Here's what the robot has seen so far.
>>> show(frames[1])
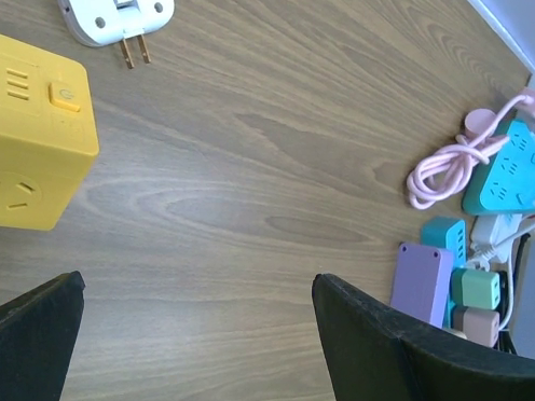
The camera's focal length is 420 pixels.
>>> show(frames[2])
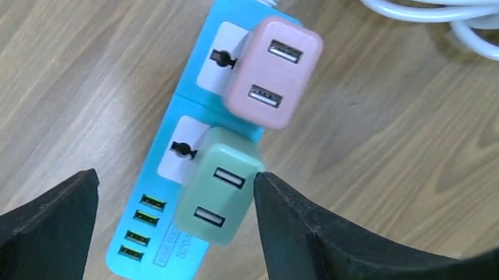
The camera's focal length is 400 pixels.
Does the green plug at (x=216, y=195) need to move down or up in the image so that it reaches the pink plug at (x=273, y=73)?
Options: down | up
up
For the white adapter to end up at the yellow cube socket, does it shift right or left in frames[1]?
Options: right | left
left
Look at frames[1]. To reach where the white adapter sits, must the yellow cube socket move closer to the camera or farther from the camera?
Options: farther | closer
farther
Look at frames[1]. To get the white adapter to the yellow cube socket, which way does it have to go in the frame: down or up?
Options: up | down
down
